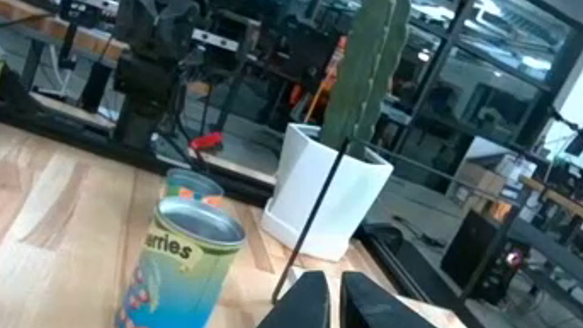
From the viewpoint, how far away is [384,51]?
0.660 m

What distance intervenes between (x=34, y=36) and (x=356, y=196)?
4.218ft

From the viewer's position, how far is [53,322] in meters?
0.372

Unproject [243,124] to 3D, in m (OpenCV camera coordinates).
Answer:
(-0.431, -0.344, 5.072)

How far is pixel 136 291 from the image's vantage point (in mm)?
381

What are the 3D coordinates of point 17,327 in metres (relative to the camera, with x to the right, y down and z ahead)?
(-0.178, 0.106, 0.352)

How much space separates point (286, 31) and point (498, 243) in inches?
89.71

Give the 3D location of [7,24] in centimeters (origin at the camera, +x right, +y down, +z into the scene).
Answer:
(-78.5, -38.3, 156.5)

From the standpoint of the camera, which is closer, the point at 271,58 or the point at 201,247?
the point at 201,247

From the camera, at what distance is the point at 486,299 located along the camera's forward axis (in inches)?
145.18

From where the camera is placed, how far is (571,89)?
506.5 centimetres

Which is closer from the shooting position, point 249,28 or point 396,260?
point 249,28

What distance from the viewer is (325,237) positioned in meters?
0.690

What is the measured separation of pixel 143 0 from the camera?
0.549 m

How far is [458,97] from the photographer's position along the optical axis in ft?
17.032

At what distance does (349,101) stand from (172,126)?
0.246 meters

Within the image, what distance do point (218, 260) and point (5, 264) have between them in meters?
0.171

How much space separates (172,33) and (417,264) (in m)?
0.479

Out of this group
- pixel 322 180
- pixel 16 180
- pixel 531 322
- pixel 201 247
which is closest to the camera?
pixel 201 247

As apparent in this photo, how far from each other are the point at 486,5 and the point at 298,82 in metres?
1.915

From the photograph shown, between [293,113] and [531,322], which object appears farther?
[293,113]

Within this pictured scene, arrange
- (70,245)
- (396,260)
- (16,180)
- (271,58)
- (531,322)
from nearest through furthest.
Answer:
(70,245) < (16,180) < (396,260) < (531,322) < (271,58)

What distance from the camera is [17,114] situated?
697 mm
